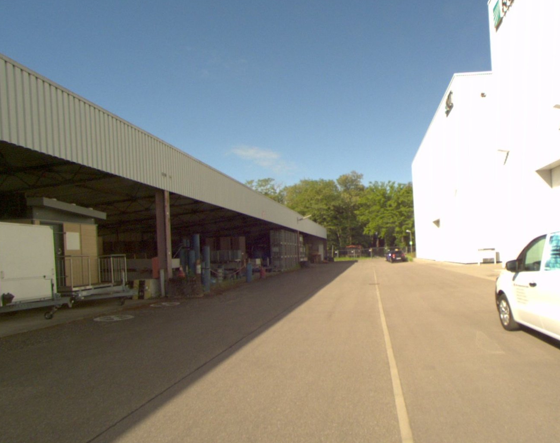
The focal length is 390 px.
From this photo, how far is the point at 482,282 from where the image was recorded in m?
15.4

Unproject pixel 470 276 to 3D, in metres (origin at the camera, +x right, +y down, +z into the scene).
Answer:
(10.01, 2.82, 18.82)

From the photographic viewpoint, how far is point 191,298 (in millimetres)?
14397

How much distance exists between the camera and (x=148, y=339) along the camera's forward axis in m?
8.36

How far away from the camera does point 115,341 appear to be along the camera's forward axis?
8.45 meters

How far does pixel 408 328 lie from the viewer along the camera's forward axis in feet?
25.8

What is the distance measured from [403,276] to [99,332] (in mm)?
17489

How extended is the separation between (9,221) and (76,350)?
751 cm

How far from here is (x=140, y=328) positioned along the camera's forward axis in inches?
384

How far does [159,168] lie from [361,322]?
31.0ft

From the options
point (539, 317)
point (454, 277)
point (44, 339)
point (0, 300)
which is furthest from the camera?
point (454, 277)

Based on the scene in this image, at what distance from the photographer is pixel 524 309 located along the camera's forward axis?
16.3 ft

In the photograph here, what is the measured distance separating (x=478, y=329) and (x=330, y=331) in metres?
3.02

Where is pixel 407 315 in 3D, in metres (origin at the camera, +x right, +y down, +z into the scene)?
(3.34, 2.40, 9.52)

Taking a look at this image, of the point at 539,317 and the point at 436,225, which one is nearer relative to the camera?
the point at 539,317

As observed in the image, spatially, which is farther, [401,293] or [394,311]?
[401,293]

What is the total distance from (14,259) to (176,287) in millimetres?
4892

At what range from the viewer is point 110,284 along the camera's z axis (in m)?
13.7

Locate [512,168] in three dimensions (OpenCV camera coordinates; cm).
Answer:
(1126, -262, 1731)

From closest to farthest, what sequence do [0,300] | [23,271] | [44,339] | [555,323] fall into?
1. [555,323]
2. [44,339]
3. [0,300]
4. [23,271]

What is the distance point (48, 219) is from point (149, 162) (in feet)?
10.9

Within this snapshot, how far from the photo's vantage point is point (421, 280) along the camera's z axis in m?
19.4
